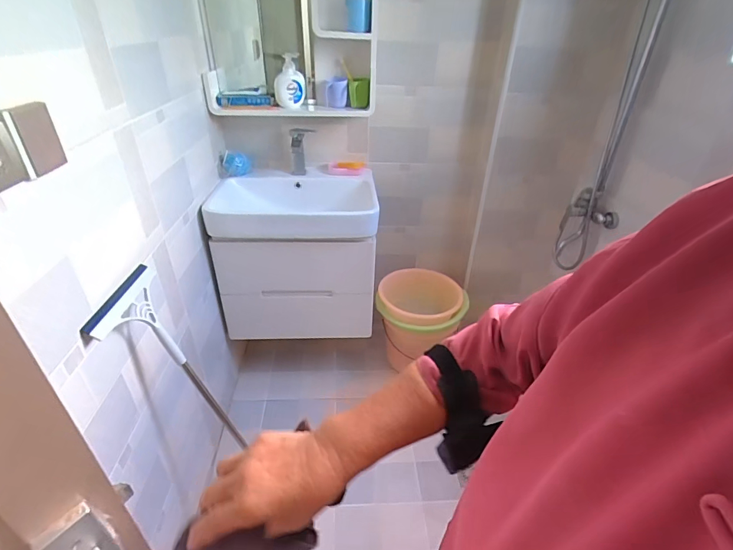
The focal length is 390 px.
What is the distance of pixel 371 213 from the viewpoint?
1400mm

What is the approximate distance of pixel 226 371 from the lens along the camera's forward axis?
6.004 feet

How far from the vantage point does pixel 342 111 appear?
5.194 ft

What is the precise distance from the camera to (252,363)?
6.024ft

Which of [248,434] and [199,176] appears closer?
[199,176]

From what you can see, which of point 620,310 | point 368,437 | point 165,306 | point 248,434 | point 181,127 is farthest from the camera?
point 248,434

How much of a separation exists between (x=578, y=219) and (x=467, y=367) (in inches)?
56.48

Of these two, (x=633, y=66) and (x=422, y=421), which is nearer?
(x=422, y=421)

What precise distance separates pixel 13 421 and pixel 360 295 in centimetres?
138.7

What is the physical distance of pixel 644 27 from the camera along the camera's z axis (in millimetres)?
1269

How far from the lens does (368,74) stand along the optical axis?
5.238 ft

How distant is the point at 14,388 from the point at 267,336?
1.482m

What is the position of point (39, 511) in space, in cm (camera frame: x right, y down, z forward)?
(-25.1, 18.1, 30.0)

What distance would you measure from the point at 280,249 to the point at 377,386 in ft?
2.670

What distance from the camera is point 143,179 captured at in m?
1.003

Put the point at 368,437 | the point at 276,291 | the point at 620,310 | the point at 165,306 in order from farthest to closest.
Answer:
the point at 276,291 → the point at 165,306 → the point at 368,437 → the point at 620,310

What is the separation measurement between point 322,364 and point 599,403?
1.732m

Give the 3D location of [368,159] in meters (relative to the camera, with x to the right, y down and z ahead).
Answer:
(0.010, -0.527, 1.787)

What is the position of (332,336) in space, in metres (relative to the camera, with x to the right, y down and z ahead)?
(-0.150, 0.272, 1.736)

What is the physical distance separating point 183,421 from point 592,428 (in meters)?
1.579

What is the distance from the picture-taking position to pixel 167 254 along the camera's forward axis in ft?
3.683

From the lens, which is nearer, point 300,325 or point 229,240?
point 229,240

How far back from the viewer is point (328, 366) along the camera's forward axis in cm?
187.6
